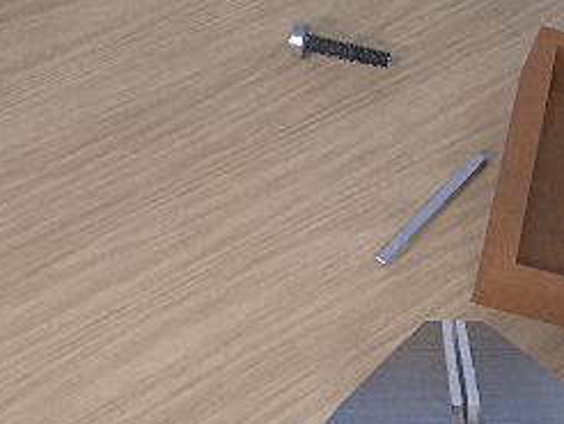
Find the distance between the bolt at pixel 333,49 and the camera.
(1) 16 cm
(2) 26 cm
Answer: (2)
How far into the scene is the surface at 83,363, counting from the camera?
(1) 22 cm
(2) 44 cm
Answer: (1)
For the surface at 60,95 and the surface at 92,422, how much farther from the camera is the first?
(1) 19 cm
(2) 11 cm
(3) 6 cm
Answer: (3)
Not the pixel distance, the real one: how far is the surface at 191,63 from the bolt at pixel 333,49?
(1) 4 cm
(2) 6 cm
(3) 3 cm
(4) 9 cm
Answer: (2)
